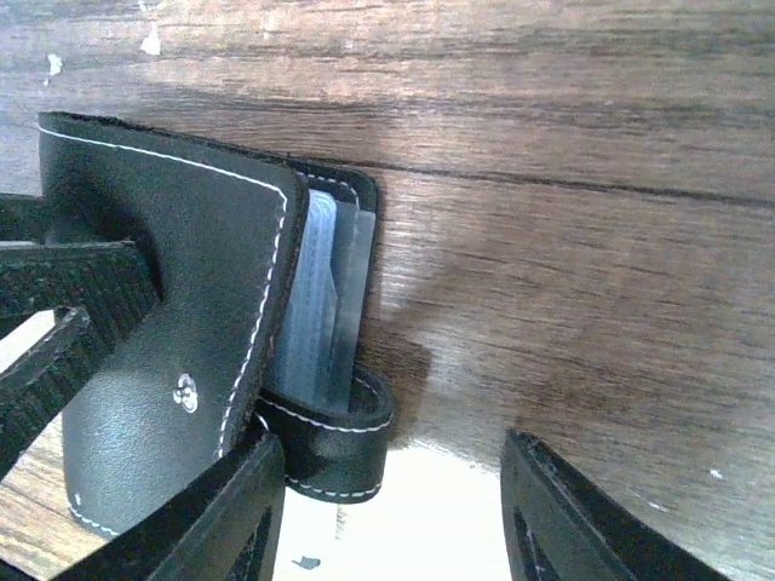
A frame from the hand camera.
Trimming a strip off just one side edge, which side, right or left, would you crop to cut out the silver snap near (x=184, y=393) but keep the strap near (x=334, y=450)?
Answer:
left
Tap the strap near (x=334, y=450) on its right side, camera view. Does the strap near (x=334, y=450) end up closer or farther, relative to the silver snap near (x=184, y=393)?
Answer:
closer
